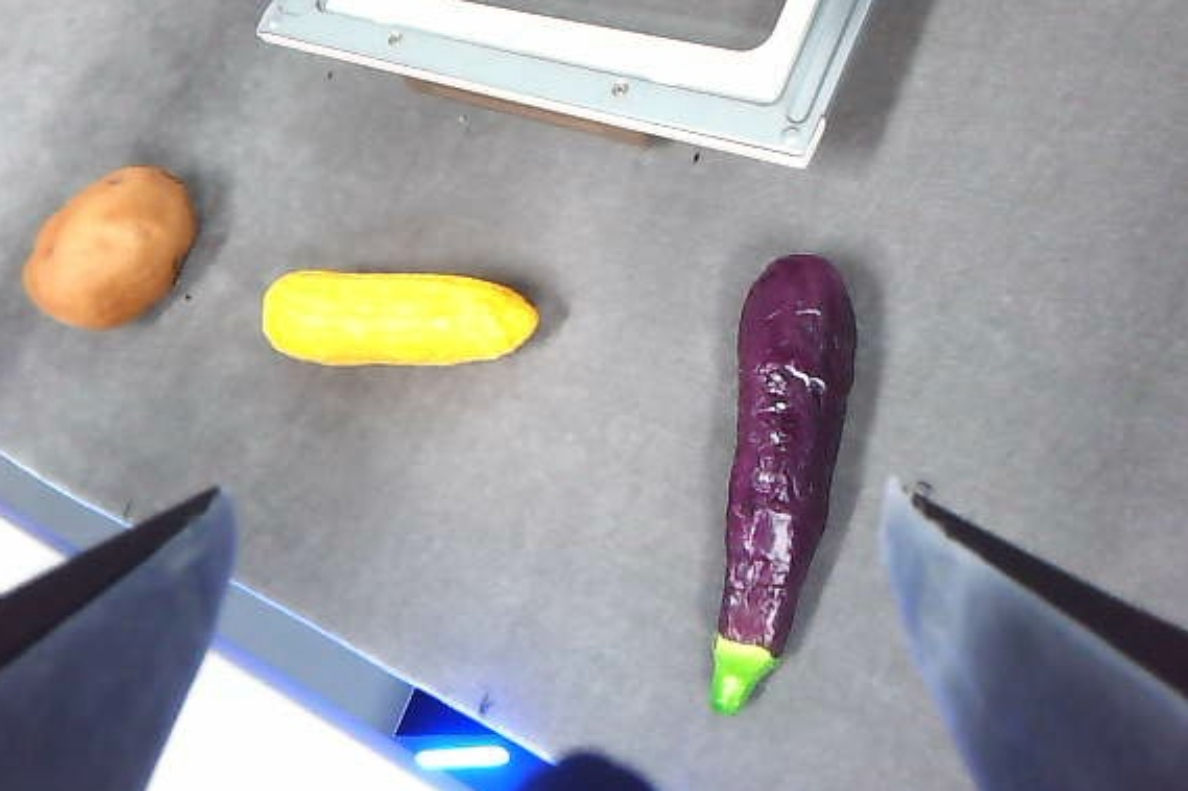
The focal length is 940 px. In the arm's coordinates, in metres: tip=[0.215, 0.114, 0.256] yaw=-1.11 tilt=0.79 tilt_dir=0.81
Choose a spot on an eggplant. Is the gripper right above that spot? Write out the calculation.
Eggplant: at (786, 460)
Going straight down, the gripper lands at: (781, 619)
Gap right in the picture: about 0.011 m
Gap up in the picture: about 0.051 m
Picture right, in the arm's axes = (cos(yaw), sin(yaw)) = (cos(-1.11), sin(-1.11)) = (0.445, -0.896)
Picture up, in the arm's axes = (-sin(yaw), cos(yaw)) = (0.896, 0.445)
Move = gap right * picture right + gap up * picture up = 0.011 * (0.445, -0.896) + 0.051 * (0.896, 0.445) = (0.051, 0.013) m
Target = tip + move = (0.215, 0.114) + (0.051, 0.013) = (0.266, 0.127) m
Length of the move = sqrt(0.051^2 + 0.013^2) = 0.053 m
Lined up (within 0.02 m)? 0.053 >= 0.02, so no
